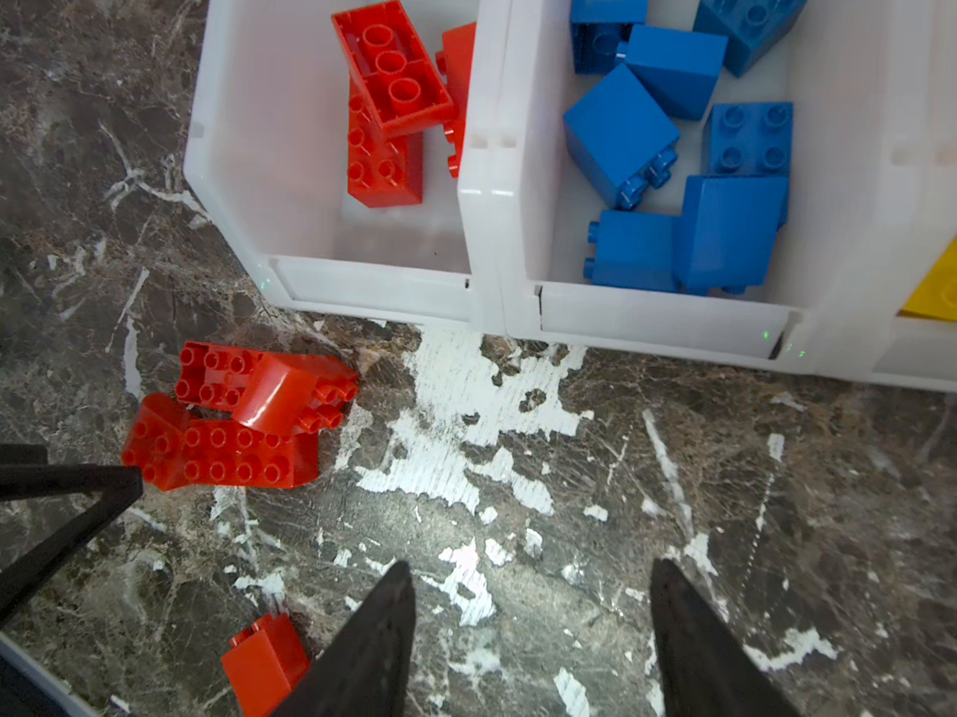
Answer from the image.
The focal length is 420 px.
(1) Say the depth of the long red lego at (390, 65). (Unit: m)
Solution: I'd estimate 0.182 metres.
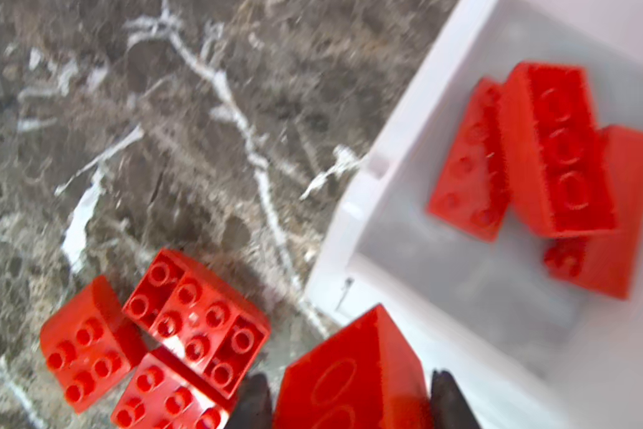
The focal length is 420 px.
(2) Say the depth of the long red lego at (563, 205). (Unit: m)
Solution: I'd estimate 0.155 metres.
